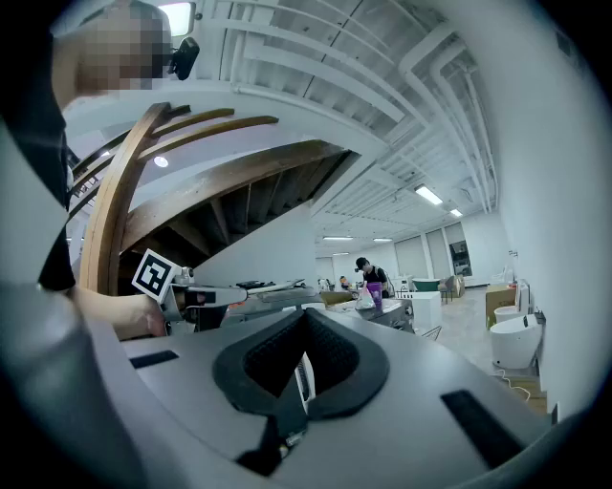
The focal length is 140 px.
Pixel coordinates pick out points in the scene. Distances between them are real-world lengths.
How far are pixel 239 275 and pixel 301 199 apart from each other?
4.754ft

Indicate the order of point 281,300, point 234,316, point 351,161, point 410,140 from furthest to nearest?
1. point 351,161
2. point 410,140
3. point 281,300
4. point 234,316

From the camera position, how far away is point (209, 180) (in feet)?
2.228

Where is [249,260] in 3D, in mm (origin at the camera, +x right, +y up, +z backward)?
(-753, -241, -1798)

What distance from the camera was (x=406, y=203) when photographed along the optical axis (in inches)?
117.28

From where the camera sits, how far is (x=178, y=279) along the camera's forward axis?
0.639ft

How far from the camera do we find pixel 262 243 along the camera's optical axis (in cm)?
193.1

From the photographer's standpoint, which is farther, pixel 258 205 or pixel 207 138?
pixel 258 205

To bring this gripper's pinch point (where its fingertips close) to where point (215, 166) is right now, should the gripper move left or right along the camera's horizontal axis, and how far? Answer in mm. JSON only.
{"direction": "left", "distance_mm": 529}

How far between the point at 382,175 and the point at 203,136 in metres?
2.136

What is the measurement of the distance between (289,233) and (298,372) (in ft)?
5.864

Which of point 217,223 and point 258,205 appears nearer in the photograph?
point 217,223

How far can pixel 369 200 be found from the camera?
2.777 metres

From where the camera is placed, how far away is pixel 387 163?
1.795 m

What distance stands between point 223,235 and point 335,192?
1.624 m

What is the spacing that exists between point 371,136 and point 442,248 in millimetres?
5439

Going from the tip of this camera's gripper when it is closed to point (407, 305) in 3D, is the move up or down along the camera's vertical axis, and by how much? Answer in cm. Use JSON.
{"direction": "down", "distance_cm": 43.3}

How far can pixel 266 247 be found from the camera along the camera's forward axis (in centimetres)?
194.6

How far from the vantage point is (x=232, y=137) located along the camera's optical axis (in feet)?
2.660

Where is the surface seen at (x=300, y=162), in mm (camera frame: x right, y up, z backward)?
(-46, 585, -990)

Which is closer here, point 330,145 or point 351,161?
point 330,145

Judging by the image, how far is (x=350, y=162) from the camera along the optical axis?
1.542m

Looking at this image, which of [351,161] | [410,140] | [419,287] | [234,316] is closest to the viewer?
[234,316]

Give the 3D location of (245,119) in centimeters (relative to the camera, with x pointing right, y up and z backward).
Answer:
(-42.8, 84.9, -78.2)

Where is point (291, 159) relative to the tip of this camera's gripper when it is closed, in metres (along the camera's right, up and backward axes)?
(-0.106, 0.644, -0.839)

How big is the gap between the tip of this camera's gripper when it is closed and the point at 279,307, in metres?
0.606

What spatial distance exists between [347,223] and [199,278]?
3582 millimetres
